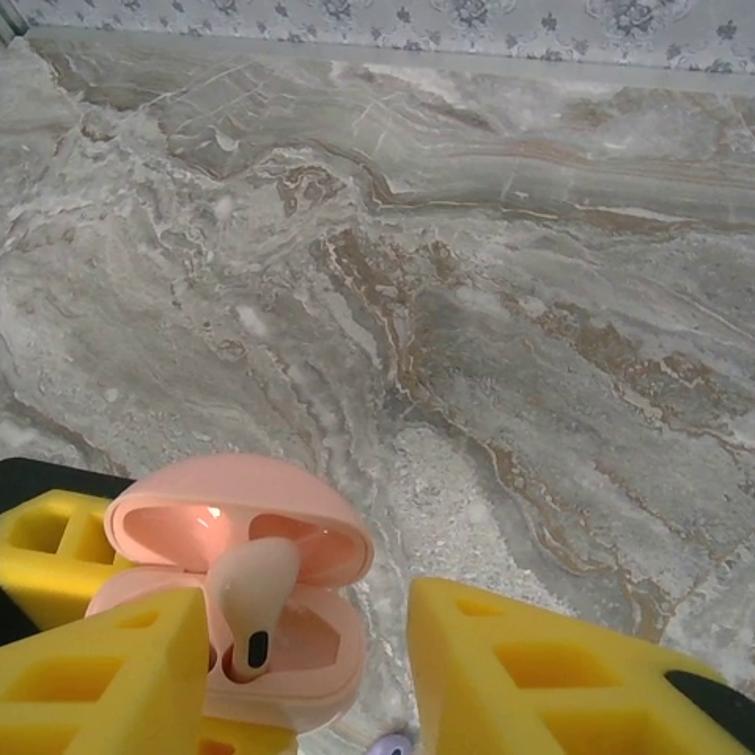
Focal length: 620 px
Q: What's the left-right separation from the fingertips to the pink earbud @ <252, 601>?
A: Left by 0.9 cm
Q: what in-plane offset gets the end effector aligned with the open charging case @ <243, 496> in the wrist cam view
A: Left by 1.1 cm; up by 0.6 cm
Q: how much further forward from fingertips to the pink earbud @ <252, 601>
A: 0.9 cm
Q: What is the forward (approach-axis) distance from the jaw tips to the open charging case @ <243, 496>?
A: 2.0 cm
